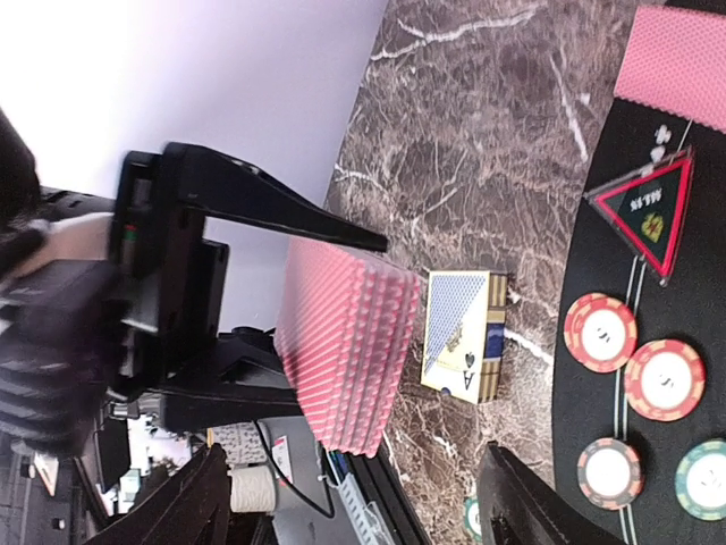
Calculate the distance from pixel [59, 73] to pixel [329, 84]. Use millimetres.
386 millimetres.

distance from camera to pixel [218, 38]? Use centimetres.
43 centimetres.

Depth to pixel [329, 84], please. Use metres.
0.51 metres.

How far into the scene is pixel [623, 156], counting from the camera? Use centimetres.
17 centimetres.

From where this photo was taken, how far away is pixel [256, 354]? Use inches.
7 inches.

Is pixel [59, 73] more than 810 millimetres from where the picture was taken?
No.

